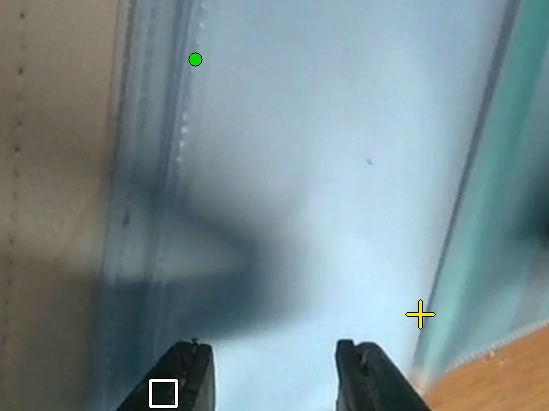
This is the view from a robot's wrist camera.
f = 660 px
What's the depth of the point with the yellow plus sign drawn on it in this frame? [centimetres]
~13.1 cm
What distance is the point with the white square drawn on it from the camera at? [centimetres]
~7.8 cm
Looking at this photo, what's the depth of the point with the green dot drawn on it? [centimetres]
~7.7 cm
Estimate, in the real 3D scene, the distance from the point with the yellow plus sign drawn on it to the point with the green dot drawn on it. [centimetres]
~7.7 cm
